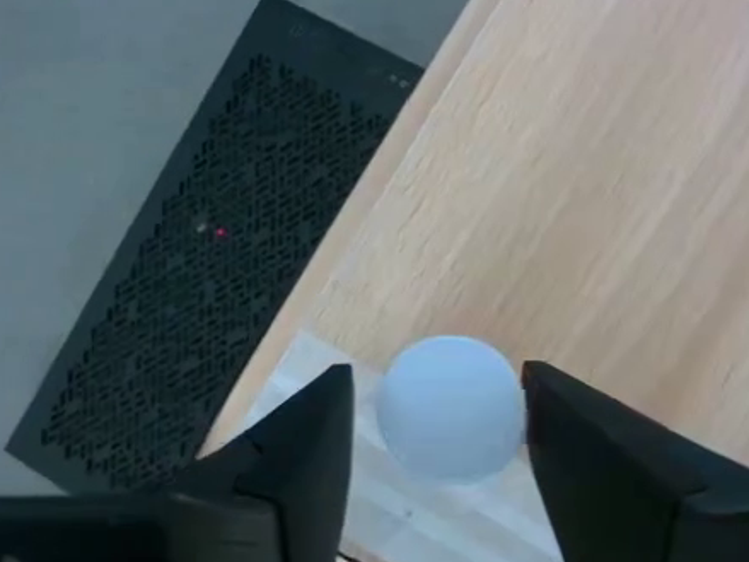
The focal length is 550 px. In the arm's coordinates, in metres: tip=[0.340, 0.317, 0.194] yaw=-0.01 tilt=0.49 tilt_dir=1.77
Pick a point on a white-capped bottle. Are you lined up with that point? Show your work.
White-capped bottle: pixel (451, 405)
Spot straight below the gripper: (437, 388)
Offset right in the picture ≈ 0.003 m
Offset up in the picture ≈ -0.002 m
Picture right, in the arm's axes = (cos(yaw), sin(yaw)) = (cos(-0.01), sin(-0.01)) = (1.000, -0.010)
Picture up, in the arm's axes = (-sin(yaw), cos(yaw)) = (0.010, 1.000)
Move = offset right * picture right + offset up * picture up = 0.003 * (1.000, -0.010) + (-0.002) * (0.010, 1.000) = (0.003, -0.002) m
Goal = tip + move = (0.340, 0.317) + (0.003, -0.002) = (0.343, 0.315) m
Distance to move = sqrt(0.003^2 + (-0.002)^2) = 0.004 m
Lined up (within 0.02 m)? 0.004 < 0.02, so yes
